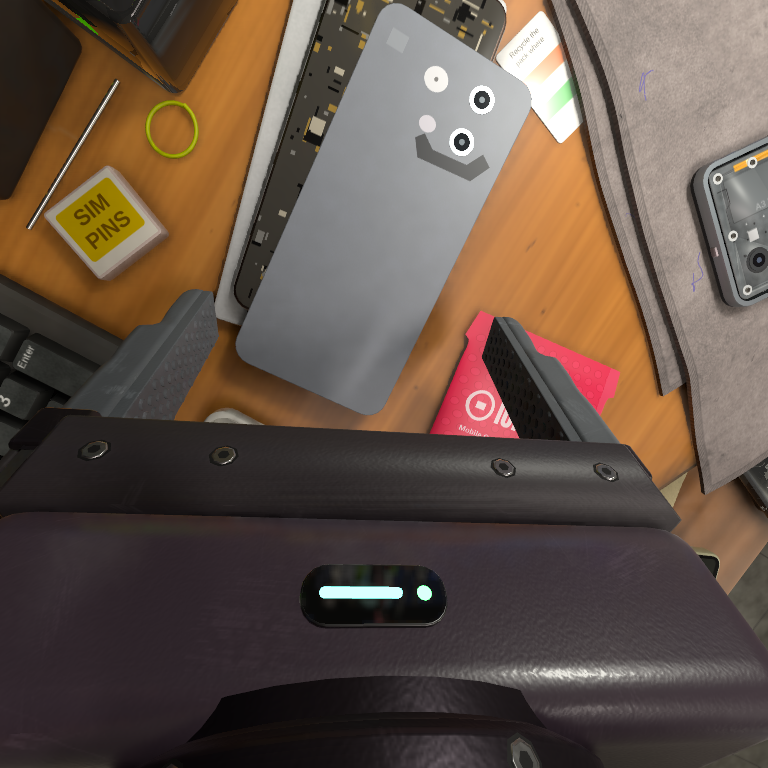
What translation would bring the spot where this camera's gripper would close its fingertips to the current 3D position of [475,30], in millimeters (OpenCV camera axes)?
(49, -126, 8)

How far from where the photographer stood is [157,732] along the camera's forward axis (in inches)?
1.61

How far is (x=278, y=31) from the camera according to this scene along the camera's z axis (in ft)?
0.575

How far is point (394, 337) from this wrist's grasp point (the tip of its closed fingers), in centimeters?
3.0

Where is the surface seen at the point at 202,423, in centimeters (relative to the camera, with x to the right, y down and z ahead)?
(-3.4, 0.7, 7.5)

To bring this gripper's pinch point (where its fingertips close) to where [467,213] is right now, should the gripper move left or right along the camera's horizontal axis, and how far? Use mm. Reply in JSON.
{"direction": "right", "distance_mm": 48}

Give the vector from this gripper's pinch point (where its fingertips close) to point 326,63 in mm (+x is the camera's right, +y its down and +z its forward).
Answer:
(-13, -109, 4)

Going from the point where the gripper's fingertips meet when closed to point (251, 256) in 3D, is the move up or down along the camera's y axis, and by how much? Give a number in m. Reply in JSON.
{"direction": "up", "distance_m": 0.033}

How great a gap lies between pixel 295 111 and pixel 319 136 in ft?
0.044

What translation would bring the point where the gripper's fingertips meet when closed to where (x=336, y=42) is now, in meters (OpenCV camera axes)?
(-0.009, -0.117, 0.003)

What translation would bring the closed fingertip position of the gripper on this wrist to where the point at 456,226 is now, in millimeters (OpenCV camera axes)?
(44, -48, 20)

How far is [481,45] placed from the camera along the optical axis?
17.1cm

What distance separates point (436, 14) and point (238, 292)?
14.3cm

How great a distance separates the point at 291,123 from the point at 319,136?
0.040 feet

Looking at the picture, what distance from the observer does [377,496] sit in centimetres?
6.6

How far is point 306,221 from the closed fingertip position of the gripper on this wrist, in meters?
0.054

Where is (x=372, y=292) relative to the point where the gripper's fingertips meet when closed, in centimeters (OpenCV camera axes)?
(0.6, -1.8, 2.1)

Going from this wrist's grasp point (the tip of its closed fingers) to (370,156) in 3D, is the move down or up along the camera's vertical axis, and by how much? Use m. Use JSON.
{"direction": "up", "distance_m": 0.075}

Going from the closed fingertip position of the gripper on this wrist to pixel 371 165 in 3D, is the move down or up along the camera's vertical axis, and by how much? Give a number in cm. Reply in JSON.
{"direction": "up", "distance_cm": 7.1}

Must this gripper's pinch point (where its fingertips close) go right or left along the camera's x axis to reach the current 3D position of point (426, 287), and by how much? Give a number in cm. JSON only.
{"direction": "right", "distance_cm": 3.0}
